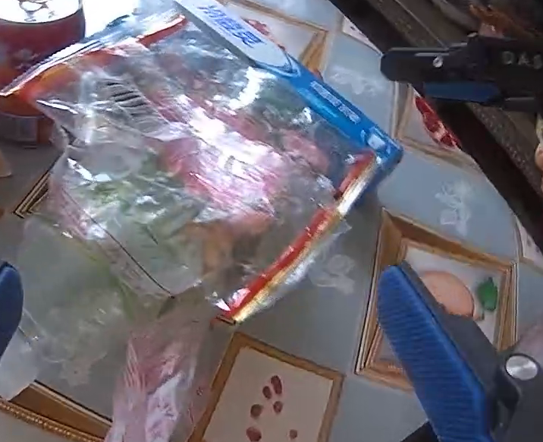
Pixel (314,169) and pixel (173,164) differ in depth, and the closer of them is pixel (173,164).
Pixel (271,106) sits 242 mm from the camera.
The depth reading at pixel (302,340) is 251 mm.
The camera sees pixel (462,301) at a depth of 311 mm.
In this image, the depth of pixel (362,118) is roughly 308 mm.
